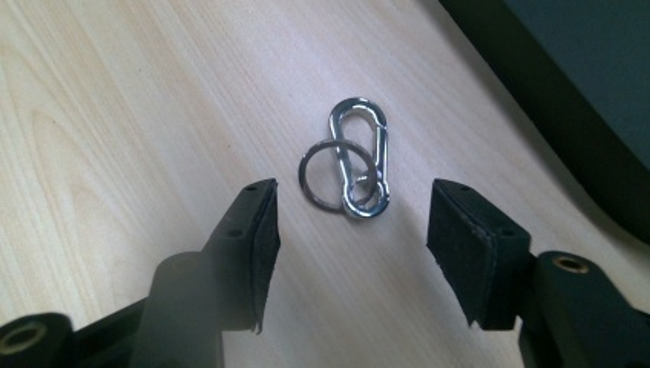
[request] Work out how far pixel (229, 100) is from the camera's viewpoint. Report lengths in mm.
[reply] ~145mm
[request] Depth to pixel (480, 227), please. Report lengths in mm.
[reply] ~73mm
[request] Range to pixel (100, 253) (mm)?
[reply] ~138mm
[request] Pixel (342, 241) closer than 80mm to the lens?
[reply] no
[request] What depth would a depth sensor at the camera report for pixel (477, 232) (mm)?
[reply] ~73mm
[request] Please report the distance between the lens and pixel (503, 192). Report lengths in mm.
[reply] ~129mm
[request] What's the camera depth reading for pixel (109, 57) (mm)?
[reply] ~153mm
